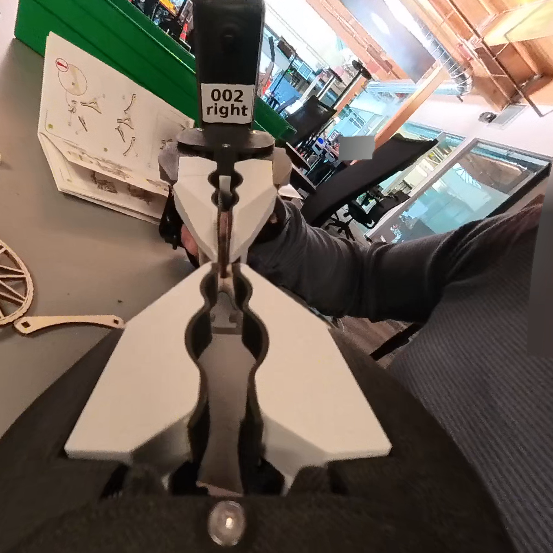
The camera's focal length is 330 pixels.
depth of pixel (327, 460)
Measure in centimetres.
That's 6.2 centimeters.
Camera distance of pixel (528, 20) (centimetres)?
Estimated at 426.3 centimeters.
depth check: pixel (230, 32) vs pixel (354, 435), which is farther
Pixel (230, 32) is further.
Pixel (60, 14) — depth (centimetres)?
Its depth is about 38.0 centimeters.
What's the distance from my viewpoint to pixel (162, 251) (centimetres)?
Around 27.6 centimeters.
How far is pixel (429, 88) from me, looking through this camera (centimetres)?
551.0 centimeters.
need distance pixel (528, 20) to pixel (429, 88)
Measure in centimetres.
My estimate is 133.9 centimeters.
